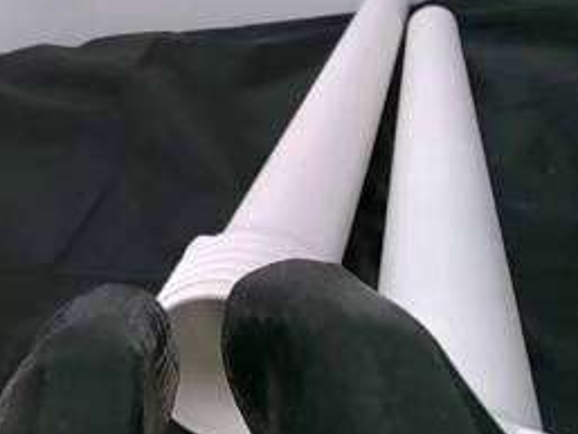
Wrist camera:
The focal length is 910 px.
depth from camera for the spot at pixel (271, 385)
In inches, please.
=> About 3.2 inches.
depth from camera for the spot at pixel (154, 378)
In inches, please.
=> About 3.1 inches.
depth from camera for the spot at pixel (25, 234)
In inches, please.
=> About 14.2 inches.
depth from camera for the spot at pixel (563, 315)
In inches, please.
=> About 11.1 inches.
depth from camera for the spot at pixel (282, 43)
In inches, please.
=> About 20.2 inches.
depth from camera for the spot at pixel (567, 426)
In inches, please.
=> About 9.4 inches.
